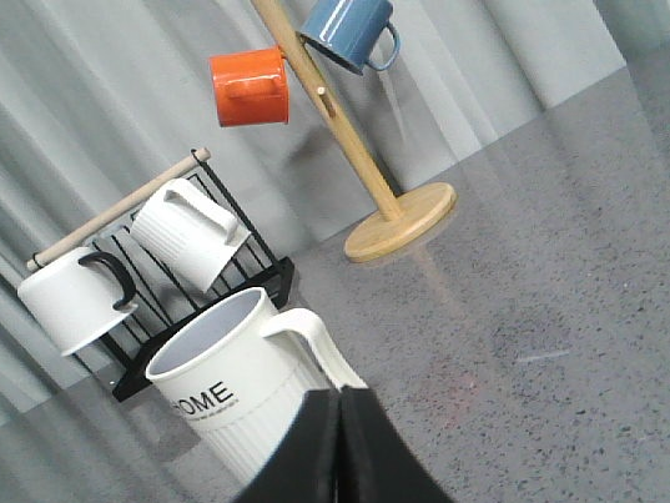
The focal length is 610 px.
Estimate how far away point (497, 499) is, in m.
0.260
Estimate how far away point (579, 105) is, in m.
0.655
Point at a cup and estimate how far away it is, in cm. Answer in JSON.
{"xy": [235, 371], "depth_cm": 32.3}
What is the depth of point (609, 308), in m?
0.329
